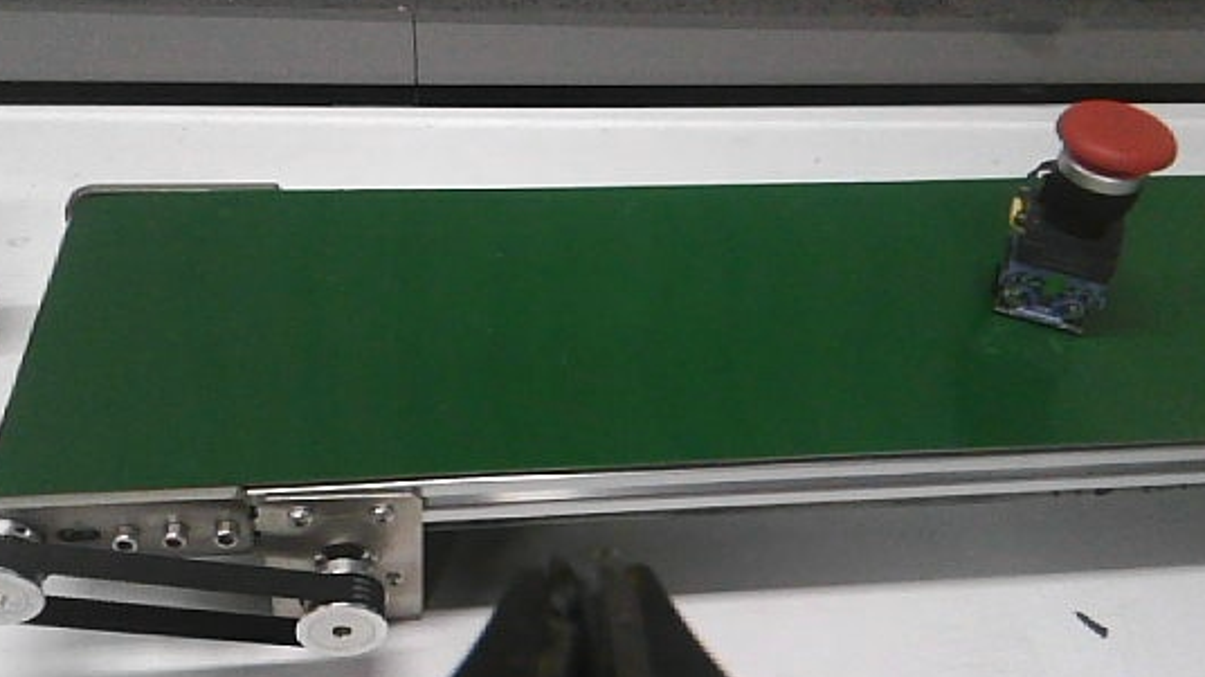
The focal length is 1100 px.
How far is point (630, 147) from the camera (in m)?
0.60
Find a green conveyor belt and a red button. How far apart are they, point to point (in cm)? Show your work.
Green conveyor belt: at (230, 336), depth ≈ 38.0 cm
Red button: at (1113, 138), depth ≈ 37.8 cm
Offset in the image plane ≈ 30.7 cm
Depth offset = 38.0 - 37.8 = 0.2 cm
Straight-line distance = sqrt(offset in the image plane^2 + depth offset^2) = sqrt(30.7^2 + 0.2^2) = 30.7 cm
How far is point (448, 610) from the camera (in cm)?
39.3
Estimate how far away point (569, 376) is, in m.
0.38
